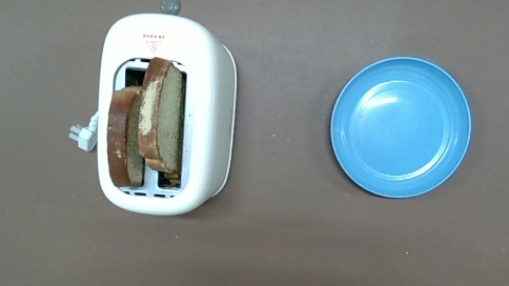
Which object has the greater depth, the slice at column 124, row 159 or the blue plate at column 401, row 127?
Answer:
The blue plate.
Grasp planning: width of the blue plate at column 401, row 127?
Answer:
198mm.
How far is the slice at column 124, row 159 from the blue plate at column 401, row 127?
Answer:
383mm.
